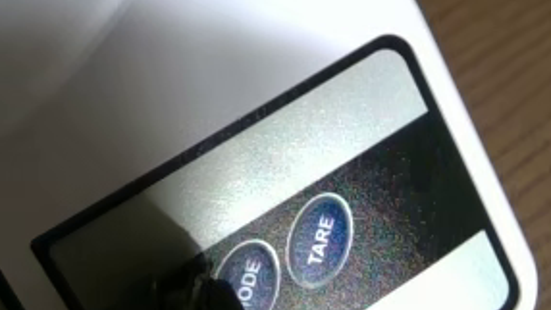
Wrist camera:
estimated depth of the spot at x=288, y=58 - 10.0 cm
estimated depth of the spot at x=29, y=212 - 8.8 cm
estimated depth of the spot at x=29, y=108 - 8.7 cm
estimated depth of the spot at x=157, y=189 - 9.4 cm
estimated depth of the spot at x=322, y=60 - 10.2 cm
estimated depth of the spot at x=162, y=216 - 9.5 cm
